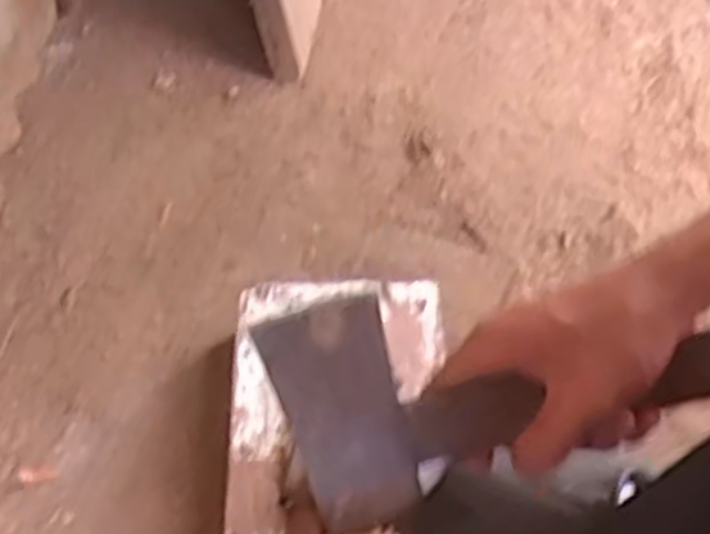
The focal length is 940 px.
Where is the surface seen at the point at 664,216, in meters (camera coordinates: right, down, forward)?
(0.253, -0.042, 0.789)

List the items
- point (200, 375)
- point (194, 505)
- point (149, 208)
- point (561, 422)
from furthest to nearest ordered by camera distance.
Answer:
point (149, 208), point (200, 375), point (194, 505), point (561, 422)

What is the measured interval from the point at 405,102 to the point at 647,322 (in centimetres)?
43.6

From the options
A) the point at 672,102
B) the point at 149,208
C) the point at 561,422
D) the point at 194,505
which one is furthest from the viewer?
the point at 672,102

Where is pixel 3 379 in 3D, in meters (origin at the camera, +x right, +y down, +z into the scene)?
(-0.257, 0.082, 0.677)

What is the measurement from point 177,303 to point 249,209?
10.2 cm

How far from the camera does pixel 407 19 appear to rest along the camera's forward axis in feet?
3.03

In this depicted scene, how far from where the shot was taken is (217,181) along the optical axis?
783 mm

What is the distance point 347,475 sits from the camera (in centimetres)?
46.6

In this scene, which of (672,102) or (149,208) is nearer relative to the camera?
(149,208)

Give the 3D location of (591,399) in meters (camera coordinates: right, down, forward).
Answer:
(0.111, 0.063, 0.456)

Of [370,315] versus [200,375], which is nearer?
[370,315]

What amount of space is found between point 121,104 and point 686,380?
0.55m

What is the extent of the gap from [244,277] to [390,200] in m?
0.14

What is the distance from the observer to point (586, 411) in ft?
1.50

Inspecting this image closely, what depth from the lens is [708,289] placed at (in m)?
0.45

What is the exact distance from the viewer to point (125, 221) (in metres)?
0.76

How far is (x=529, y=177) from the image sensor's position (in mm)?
796

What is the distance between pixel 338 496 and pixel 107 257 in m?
0.35

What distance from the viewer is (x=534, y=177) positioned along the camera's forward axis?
0.80 meters

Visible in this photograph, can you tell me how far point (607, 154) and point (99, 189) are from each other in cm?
43.6

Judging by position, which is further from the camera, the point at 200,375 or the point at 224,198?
the point at 224,198

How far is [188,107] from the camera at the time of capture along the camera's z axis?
83.9 centimetres
